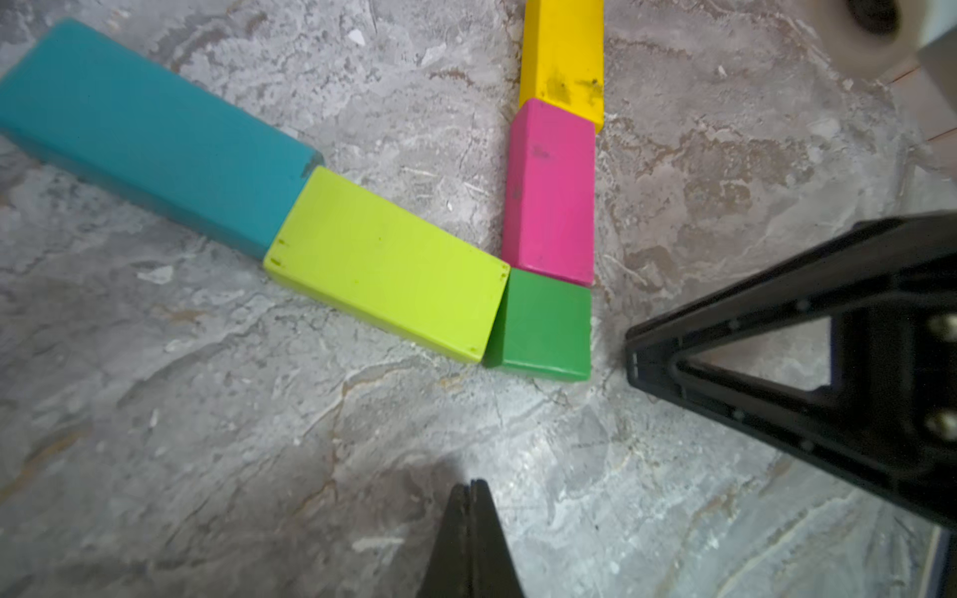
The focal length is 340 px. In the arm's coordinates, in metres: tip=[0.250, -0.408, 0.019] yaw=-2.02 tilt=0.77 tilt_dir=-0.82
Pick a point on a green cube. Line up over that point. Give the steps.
Green cube: at (544, 327)
Where the gripper would land: (465, 492)
Offset right in the picture: about 0.019 m
Offset up in the picture: about 0.044 m
Picture right, in the arm's axes = (cos(yaw), sin(yaw)) = (cos(-2.02), sin(-2.02)) = (-0.434, -0.901)
Picture up, in the arm's axes = (-sin(yaw), cos(yaw)) = (0.901, -0.434)
Move = offset right * picture right + offset up * picture up = 0.019 * (-0.434, -0.901) + 0.044 * (0.901, -0.434) = (0.031, -0.036) m
Goal = tip + move = (0.250, -0.408) + (0.031, -0.036) = (0.281, -0.444) m
Length of the move = sqrt(0.031^2 + (-0.036)^2) = 0.048 m
Lined up before the move (within 0.02 m)? 0.048 >= 0.02, so no
